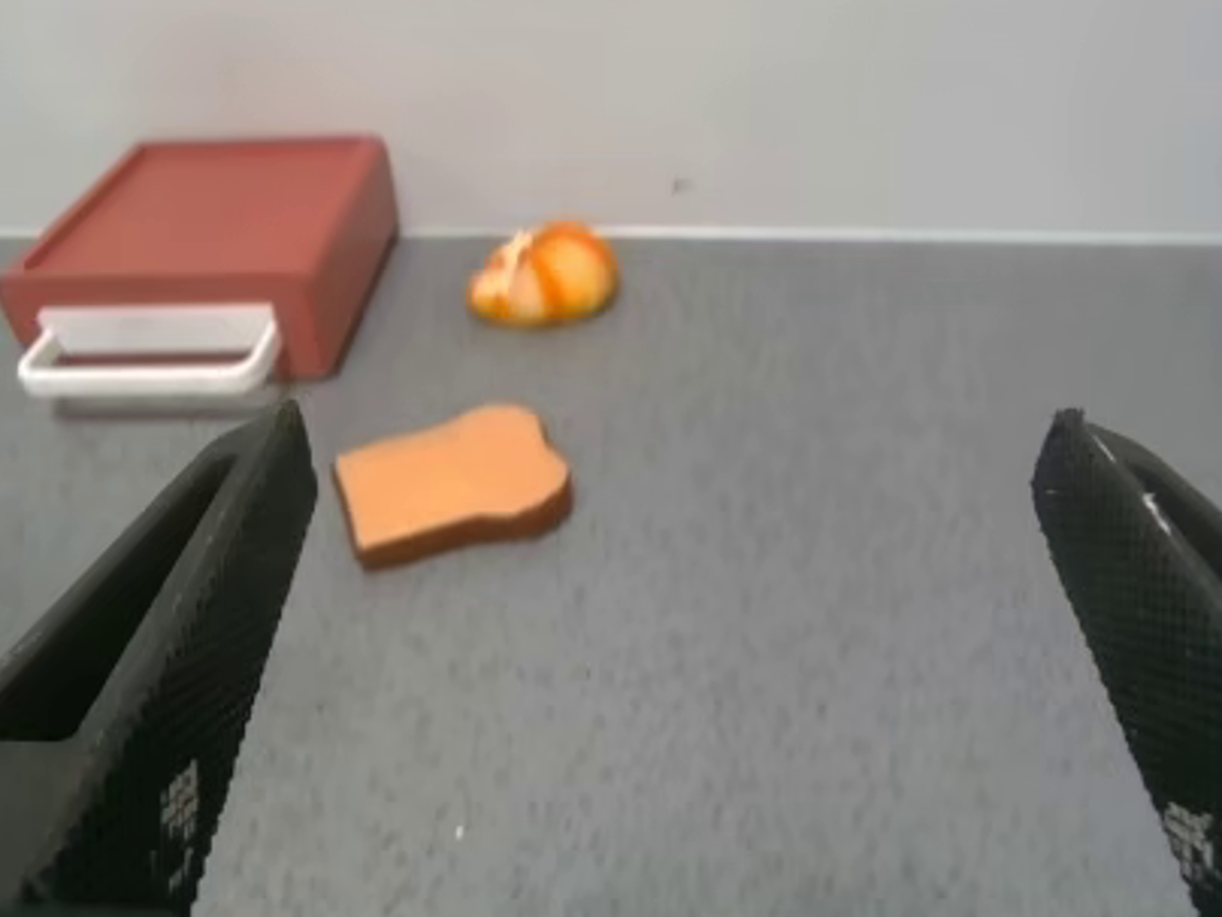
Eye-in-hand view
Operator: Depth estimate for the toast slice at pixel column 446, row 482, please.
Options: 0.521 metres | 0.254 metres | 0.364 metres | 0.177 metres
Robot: 0.521 metres
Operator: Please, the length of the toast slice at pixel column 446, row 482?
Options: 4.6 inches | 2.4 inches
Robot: 4.6 inches
